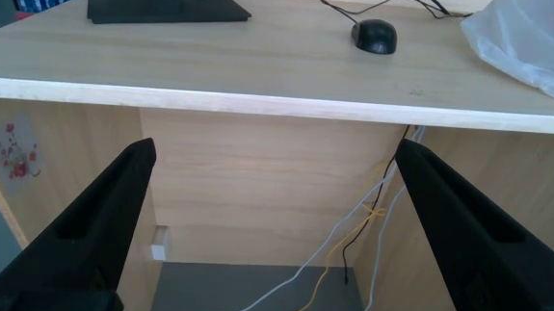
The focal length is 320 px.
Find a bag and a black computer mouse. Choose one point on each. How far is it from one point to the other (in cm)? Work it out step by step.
Bag: at (513, 31), depth ≈ 35.3 cm
Black computer mouse: at (374, 33), depth ≈ 40.9 cm
Gap in the image plane ≈ 13.7 cm
Depth gap = 40.9 - 35.3 = 5.6 cm
Distance = sqrt(gap in the image plane^2 + depth gap^2) = sqrt(13.7^2 + 5.6^2) = 14.8 cm
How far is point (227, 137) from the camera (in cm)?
86.3
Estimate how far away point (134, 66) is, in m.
0.307
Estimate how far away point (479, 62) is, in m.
0.414
